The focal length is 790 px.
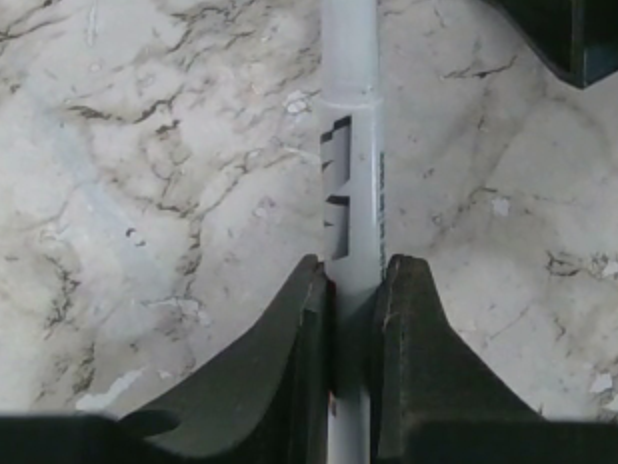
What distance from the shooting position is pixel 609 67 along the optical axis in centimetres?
19.2

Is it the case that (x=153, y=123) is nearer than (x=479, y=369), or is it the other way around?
(x=479, y=369)

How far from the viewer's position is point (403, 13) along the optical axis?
246 mm

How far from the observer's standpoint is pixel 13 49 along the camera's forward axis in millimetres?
218

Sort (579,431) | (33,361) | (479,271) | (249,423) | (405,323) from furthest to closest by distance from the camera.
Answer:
(479,271) → (33,361) → (405,323) → (249,423) → (579,431)

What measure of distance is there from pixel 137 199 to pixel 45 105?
35mm

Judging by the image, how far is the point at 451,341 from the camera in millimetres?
101

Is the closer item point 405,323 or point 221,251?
point 405,323

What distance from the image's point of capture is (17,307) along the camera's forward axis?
0.214m

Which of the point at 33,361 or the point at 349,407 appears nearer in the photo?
the point at 349,407

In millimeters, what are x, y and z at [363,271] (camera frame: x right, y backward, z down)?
(9, -130, 6)

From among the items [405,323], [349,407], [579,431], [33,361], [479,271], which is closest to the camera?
[579,431]

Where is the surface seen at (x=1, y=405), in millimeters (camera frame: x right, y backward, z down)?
(-77, -212, 44)

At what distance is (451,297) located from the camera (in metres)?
0.242

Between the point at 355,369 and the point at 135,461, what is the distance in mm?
91

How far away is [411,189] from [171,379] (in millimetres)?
89

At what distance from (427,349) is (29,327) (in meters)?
0.145

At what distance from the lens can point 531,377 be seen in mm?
247

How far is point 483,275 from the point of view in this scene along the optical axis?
245 mm

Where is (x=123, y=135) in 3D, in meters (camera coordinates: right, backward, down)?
(-0.051, -0.223, -0.027)

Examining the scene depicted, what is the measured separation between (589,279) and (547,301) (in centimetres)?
1.8

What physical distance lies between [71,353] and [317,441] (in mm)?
118

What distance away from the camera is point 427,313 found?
4.41 inches
